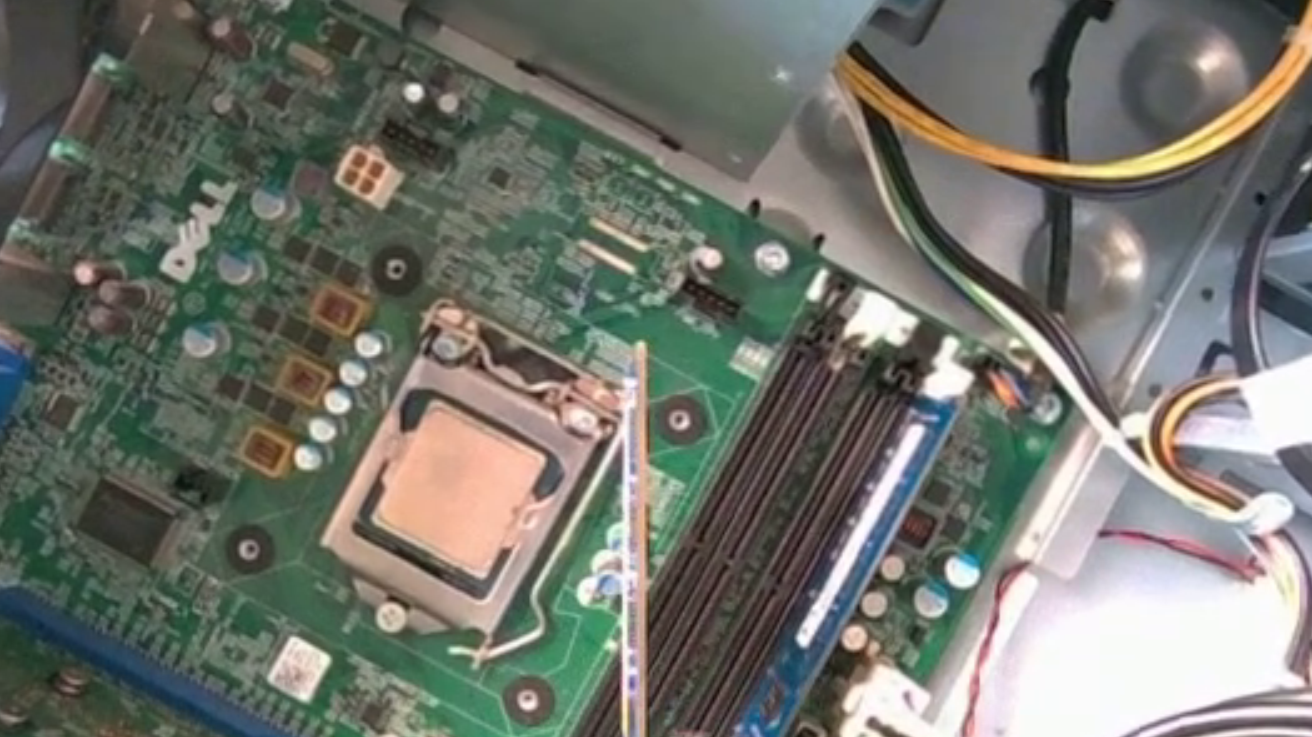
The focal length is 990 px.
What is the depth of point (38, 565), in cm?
23.6
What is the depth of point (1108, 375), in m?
0.24
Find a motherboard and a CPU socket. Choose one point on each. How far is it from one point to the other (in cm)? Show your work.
Motherboard: at (238, 625), depth ≈ 23.5 cm
CPU socket: at (466, 493), depth ≈ 22.8 cm
Offset across the image ≈ 6.4 cm
Depth offset = 23.5 − 22.8 = 0.7 cm
Straight-line distance = √(offset across the image² + depth offset²) = √(6.4² + 0.7²) = 6.4 cm
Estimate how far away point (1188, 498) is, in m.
0.21
